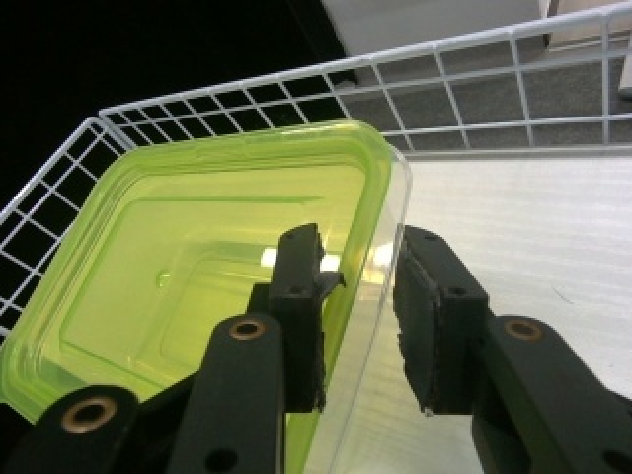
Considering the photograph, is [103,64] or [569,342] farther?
[103,64]

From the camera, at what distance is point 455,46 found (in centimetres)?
15.0

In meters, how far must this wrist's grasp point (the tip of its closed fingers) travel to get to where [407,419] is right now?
0.052

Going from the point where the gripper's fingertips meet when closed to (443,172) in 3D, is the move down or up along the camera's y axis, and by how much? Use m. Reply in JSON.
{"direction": "up", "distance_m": 0.036}

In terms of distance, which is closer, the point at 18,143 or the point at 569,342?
the point at 569,342

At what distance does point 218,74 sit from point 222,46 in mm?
85

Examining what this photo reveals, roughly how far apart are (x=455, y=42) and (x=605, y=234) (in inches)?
3.18

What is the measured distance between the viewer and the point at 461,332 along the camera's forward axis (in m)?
0.074

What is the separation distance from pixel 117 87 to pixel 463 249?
121.9 cm

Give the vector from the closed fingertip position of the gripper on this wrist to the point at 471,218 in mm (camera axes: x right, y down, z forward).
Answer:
(48, -16, 49)

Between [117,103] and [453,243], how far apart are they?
120.8 cm

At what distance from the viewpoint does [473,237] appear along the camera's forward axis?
0.155 metres

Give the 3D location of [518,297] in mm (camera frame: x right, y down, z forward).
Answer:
(64, 19, 135)

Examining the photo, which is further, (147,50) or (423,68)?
(423,68)

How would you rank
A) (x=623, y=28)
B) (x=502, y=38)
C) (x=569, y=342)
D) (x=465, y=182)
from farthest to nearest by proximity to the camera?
(x=623, y=28), (x=465, y=182), (x=502, y=38), (x=569, y=342)

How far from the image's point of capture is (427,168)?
18.6cm

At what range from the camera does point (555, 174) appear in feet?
0.506

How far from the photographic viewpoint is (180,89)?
1.280 metres

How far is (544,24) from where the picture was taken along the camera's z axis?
0.131 metres

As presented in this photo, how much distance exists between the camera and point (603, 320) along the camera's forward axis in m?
0.119

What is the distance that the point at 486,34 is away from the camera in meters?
0.142

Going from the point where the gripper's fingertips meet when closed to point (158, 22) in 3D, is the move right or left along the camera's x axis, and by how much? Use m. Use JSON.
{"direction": "left", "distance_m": 0.449}

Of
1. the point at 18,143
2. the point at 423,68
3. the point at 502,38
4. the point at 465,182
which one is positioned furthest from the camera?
the point at 423,68

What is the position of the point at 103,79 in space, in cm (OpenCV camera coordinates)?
(-55.4, -41.0, 111.9)

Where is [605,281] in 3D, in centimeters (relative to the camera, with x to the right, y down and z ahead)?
(8.6, 1.3, 12.5)

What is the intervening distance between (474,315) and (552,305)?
7.2 cm

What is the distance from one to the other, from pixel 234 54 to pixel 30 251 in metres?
0.822
